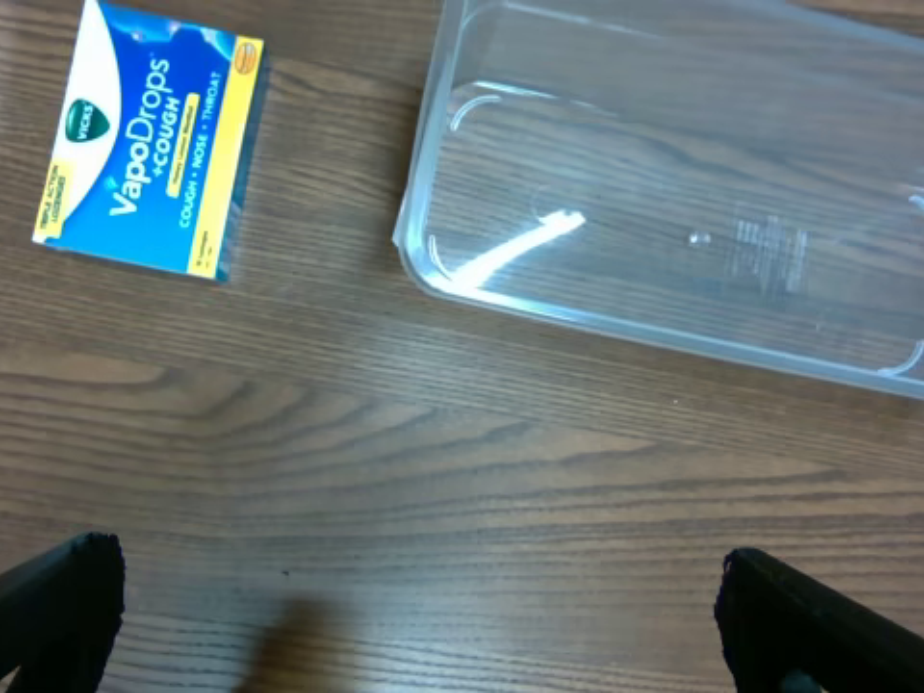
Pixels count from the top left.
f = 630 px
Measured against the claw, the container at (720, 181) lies right.
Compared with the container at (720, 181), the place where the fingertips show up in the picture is lower.
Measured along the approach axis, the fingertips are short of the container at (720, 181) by 27 centimeters.
